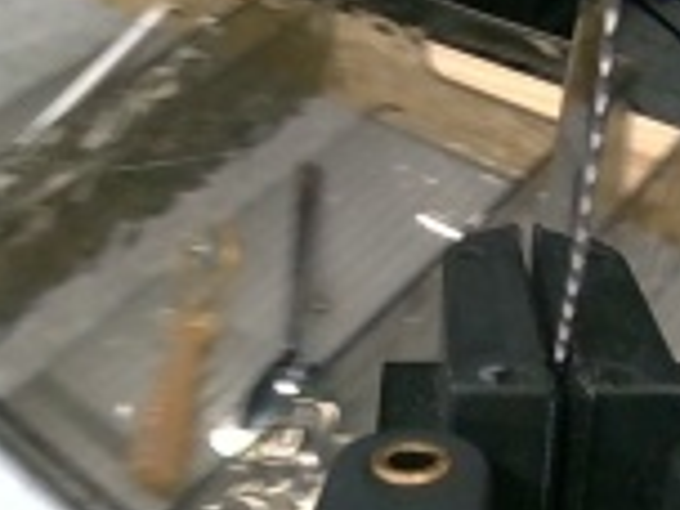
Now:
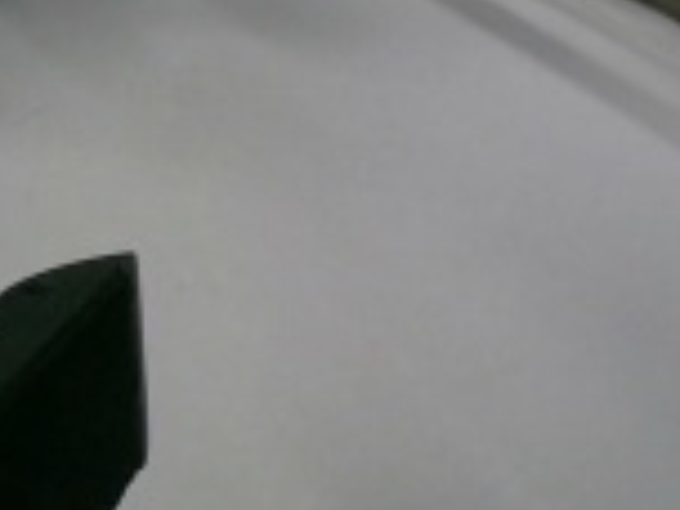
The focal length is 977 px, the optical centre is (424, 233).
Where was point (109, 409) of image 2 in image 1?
on the gripper
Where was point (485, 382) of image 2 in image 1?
out of view
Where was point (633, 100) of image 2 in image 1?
out of view
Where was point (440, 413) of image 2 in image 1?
out of view
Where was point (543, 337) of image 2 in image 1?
out of view
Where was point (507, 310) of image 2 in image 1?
out of view
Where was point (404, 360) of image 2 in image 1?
out of view
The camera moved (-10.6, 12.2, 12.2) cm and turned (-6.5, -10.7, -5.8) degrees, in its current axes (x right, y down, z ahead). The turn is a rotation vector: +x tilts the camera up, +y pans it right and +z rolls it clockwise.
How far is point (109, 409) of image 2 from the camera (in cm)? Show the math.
Same point in image 1: it moves with the camera, so can't triangulate
Depth by eye ≈ 8.6 cm
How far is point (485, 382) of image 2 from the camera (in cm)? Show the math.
Same point in image 1: out of view, so can't triangulate
Depth by eye ≈ 17.9 cm
